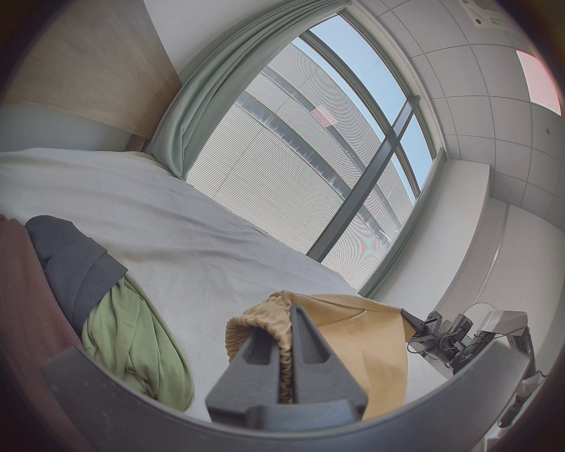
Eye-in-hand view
Q: How far does the point at x=306, y=168 lie from the point of view of this shot? Measure in cm.
A: 118.8 centimeters
Q: Need to know the nearer one: the point at x=365, y=208 or the point at x=264, y=154.
A: the point at x=264, y=154
Q: Find which of the point at x=342, y=153 and the point at x=262, y=285 lies farther from the camera.
A: the point at x=342, y=153
Q: Give the depth of the point at x=403, y=124 relative to the camera. Measure in cm.
A: 126.2 centimeters
